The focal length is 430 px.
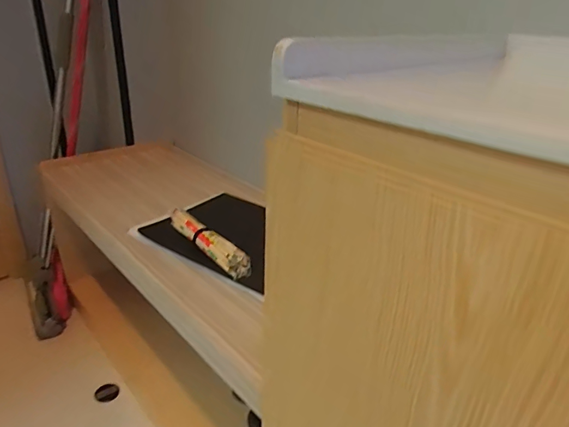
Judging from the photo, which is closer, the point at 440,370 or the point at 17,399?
the point at 440,370

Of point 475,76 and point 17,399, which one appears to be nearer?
point 475,76

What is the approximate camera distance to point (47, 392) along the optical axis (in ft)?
4.477

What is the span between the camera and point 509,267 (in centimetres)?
24.2

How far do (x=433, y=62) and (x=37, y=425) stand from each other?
1.537m

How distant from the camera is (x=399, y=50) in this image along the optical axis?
506 mm

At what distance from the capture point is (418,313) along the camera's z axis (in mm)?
296

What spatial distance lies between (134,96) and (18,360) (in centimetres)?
88.2

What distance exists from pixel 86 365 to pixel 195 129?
34.69 inches

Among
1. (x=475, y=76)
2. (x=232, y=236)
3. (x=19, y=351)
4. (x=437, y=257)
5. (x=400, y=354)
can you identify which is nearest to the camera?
(x=437, y=257)

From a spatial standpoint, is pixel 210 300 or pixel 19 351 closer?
pixel 210 300

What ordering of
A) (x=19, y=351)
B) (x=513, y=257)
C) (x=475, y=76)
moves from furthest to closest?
(x=19, y=351), (x=475, y=76), (x=513, y=257)

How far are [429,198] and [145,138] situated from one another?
51.26 inches

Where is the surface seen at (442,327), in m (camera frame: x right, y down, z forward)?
(0.104, 0.074, 0.283)

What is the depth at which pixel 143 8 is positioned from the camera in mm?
1276

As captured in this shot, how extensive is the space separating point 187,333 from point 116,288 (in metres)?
0.831

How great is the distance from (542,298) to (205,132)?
1484 millimetres

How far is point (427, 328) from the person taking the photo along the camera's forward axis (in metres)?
0.293

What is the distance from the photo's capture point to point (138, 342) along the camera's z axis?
1477 mm

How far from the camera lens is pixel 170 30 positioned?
139.2 centimetres

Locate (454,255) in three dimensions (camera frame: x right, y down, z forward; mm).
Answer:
(104, 25, 265)

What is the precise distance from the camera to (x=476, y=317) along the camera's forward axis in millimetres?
265

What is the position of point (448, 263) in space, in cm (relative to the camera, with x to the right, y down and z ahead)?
(10.2, 3.1, 26.9)
